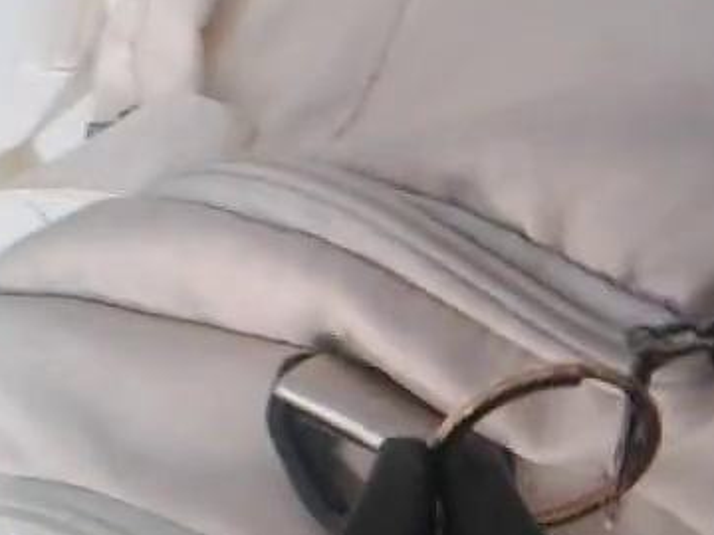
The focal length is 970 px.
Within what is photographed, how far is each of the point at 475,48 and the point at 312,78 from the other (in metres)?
0.064

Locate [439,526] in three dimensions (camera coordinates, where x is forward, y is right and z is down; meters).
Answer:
(0.095, 0.008, 0.025)

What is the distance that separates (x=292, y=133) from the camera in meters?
0.325

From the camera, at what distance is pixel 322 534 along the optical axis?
188 millimetres

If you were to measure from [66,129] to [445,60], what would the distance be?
0.225 m

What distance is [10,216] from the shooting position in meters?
0.481

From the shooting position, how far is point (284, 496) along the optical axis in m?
0.192

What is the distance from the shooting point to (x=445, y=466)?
10.7 cm

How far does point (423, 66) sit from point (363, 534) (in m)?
0.224

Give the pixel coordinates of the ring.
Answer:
[639, 438]

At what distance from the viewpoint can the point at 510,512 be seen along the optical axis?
96 mm

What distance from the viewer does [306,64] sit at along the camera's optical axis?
1.079 feet

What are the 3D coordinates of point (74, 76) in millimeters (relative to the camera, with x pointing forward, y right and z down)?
(453, -127, -87)

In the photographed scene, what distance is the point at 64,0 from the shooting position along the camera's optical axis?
1.545 feet
